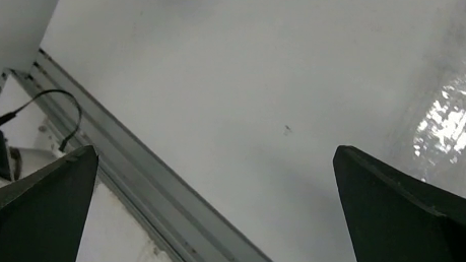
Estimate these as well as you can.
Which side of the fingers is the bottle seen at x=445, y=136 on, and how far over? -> right 17.8cm
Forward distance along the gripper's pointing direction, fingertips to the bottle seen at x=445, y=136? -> 9.6cm
